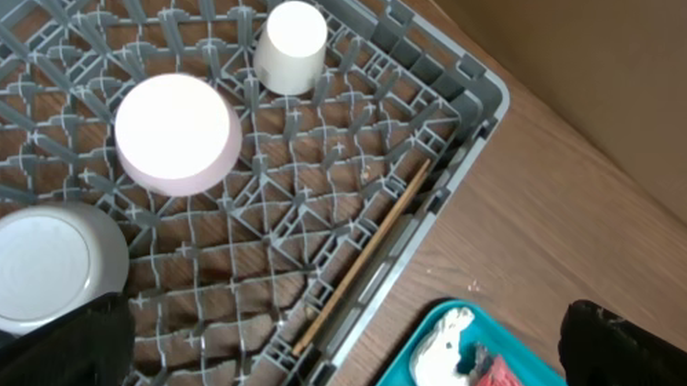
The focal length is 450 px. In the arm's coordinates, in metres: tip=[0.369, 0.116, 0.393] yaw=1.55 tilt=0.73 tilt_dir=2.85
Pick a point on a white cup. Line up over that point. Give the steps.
White cup: pixel (291, 47)
Spot straight below the gripper: (259, 279)
Gap right in the picture: about 0.013 m
Gap up in the picture: about 0.211 m
Picture right, in the arm's axes = (cos(yaw), sin(yaw)) = (cos(1.55), sin(1.55)) = (0.021, 1.000)
Picture up, in the arm's axes = (-sin(yaw), cos(yaw)) = (-1.000, 0.021)
Move = gap right * picture right + gap up * picture up = 0.013 * (0.021, 1.000) + 0.211 * (-1.000, 0.021) = (-0.211, 0.017) m
Goal = tip + move = (0.369, 0.116) + (-0.211, 0.017) = (0.158, 0.133) m
Distance to move = sqrt((-0.211)^2 + 0.017^2) = 0.212 m
Lined up before the move (within 0.02 m)? 0.212 >= 0.02, so no
